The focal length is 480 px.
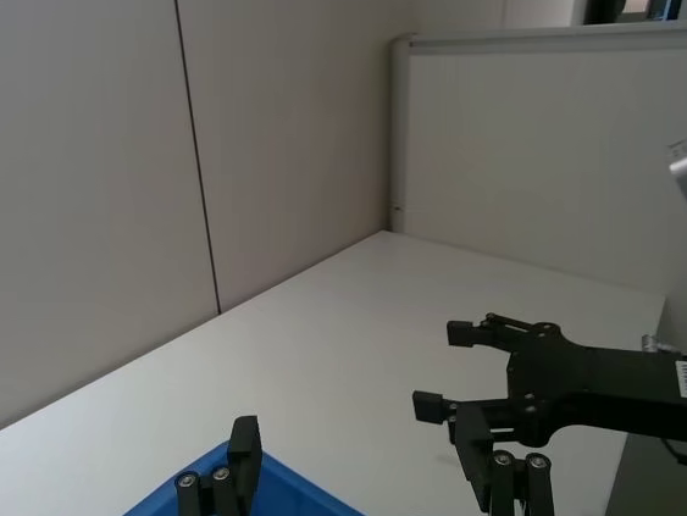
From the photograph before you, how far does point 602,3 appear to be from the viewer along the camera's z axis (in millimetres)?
1179

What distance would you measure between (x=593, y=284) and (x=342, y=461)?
1.721 ft

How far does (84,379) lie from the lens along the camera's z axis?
509 millimetres

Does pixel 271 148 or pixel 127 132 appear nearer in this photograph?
pixel 127 132

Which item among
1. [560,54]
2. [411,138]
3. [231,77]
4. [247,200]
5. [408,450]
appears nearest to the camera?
[408,450]

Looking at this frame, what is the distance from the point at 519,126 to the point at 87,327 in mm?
670

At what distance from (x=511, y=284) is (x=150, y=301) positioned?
0.528m

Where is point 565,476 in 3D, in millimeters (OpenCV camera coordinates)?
(189, 186, 409)

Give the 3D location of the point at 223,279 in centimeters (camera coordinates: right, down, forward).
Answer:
(-16.3, 3.0, 64.9)

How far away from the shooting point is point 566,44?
0.688 m

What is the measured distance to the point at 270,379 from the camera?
1.742 feet

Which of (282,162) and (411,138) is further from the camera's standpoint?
(411,138)

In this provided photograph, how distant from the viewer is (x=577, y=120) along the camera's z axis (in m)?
0.711

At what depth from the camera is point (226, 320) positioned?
0.642 meters

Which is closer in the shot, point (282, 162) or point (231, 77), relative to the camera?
point (231, 77)

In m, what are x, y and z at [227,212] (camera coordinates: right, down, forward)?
(-0.152, -0.059, 0.628)

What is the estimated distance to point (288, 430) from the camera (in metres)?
0.460

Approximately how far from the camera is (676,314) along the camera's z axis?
0.709 metres

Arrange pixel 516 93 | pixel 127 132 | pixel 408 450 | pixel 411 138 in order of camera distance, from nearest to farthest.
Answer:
pixel 408 450
pixel 127 132
pixel 516 93
pixel 411 138

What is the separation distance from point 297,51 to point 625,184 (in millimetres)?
505

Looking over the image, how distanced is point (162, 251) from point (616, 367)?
46.8 cm

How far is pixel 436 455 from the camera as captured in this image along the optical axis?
1.414 ft

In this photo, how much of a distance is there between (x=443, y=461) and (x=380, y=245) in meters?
0.522
